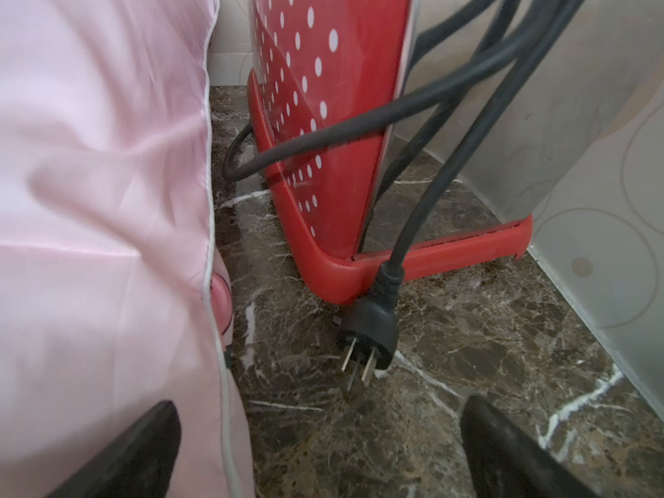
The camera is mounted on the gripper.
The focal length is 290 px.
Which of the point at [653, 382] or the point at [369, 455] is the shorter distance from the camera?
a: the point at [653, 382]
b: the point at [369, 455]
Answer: b: the point at [369, 455]
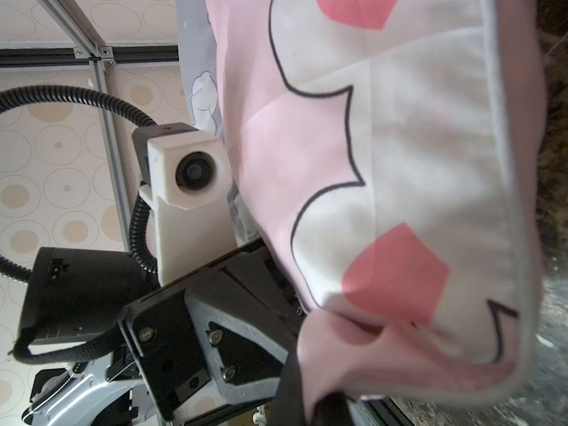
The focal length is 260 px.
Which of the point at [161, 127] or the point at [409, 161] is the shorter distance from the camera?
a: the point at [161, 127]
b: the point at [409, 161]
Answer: b: the point at [409, 161]
